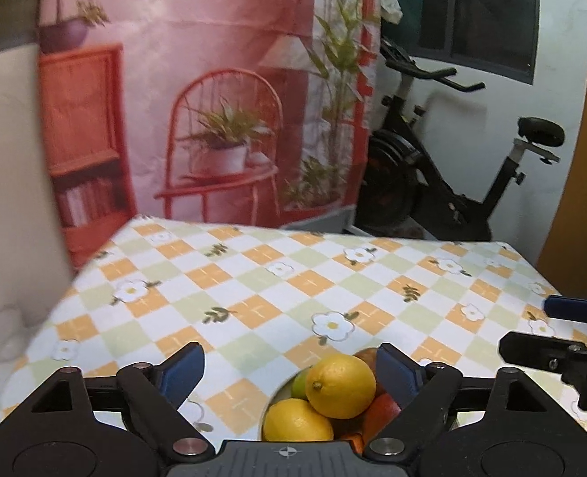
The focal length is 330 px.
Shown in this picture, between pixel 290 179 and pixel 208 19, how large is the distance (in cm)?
65.0

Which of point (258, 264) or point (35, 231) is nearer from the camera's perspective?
point (258, 264)

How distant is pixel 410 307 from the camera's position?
468 mm

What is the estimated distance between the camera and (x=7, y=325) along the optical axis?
0.832 m

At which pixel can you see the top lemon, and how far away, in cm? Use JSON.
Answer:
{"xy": [341, 386], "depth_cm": 23.6}

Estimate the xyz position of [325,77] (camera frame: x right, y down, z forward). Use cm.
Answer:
(11.8, -59.6, 112.8)

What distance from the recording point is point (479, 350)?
387mm

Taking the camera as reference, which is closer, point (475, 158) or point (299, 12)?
point (299, 12)

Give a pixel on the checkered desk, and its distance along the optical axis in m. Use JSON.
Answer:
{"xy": [251, 289], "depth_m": 0.479}

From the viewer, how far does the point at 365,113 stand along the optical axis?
1347mm

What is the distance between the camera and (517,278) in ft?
1.835

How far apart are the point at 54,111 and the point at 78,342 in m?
0.566

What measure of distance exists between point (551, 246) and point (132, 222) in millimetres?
1127

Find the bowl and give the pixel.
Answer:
(282, 392)

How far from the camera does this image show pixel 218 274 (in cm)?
50.8

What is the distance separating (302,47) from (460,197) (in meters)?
0.805

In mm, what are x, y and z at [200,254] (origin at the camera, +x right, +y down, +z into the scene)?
(-158, 26, 555)

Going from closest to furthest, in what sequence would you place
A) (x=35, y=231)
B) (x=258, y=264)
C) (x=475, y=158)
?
(x=258, y=264) < (x=35, y=231) < (x=475, y=158)

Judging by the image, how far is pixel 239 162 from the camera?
3.413 ft

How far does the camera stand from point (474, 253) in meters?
0.643
